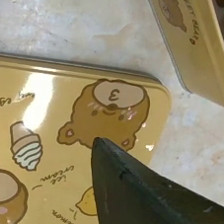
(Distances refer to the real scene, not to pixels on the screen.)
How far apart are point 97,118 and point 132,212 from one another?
176 millimetres

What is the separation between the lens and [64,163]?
0.953 feet

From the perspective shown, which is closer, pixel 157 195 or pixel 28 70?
pixel 157 195

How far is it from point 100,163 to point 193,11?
0.140 m

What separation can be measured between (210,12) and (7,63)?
112 mm

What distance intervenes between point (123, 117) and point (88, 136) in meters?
0.027

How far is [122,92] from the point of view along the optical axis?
0.288 meters

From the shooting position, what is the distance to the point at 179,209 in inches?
3.74

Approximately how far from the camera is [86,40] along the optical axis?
27.5 centimetres

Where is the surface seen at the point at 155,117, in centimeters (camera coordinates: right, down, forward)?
(2.8, 0.3, 31.1)

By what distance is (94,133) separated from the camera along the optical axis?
292 millimetres

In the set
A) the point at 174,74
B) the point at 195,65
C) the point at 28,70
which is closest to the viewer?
the point at 28,70

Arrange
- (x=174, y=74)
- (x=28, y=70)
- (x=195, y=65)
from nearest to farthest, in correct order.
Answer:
1. (x=28, y=70)
2. (x=195, y=65)
3. (x=174, y=74)

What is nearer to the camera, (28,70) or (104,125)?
(28,70)

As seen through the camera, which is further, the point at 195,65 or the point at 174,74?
the point at 174,74

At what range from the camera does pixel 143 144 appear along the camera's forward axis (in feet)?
1.044

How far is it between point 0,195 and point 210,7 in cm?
16.8

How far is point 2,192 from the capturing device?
10.80 inches

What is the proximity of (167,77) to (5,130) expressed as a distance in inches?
5.02

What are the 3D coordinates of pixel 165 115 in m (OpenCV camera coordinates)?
(0.035, 0.002, 0.315)

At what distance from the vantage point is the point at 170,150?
0.357m

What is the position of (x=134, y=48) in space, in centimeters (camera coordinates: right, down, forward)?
(1.4, -4.3, 29.8)

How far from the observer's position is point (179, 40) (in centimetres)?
28.7
